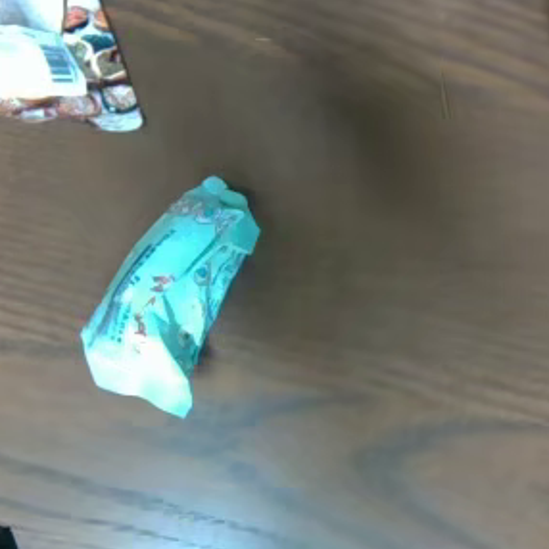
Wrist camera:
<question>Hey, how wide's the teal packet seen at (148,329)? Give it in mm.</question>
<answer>Somewhere near 52 mm.</answer>
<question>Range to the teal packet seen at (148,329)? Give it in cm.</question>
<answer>Roughly 27.8 cm.</answer>
